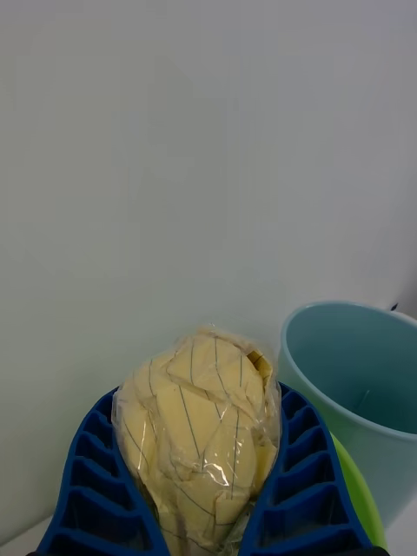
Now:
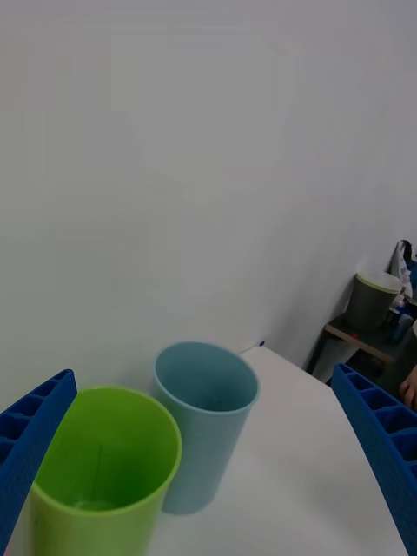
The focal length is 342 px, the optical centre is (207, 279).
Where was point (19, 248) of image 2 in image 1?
[49, 133]
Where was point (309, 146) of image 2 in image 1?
out of view
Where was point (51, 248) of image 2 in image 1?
[106, 138]
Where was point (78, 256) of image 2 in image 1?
[153, 159]
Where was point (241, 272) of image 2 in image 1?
[384, 203]
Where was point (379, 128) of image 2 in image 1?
out of view
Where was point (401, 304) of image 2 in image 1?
out of view
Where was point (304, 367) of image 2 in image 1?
out of view
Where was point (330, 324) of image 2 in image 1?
out of view
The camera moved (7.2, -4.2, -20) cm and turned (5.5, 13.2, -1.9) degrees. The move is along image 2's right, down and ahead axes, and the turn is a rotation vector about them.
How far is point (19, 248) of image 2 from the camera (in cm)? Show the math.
Match in image 1: (49, 133)
Lens distortion: small
With the camera's turn undone = (49, 133) rotated by (-5.5, -13.2, 1.9) degrees = (-46, 146)
Disparity in y = 146 - 248 = -102 px
Pixels from centre = 146 - 279 = -133 px
Depth = (focal length * move down - pixels from centre * move ahead) / disparity = (342 * (-4.2) - (-133) * (-20)) / (-102) = (-1436.4 - 2660) / (-102) = -4096.4 / (-102) = 40.2 cm
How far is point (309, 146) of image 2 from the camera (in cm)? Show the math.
Match in image 1: out of view, so can't triangulate
Depth by eye: about 80.3 cm
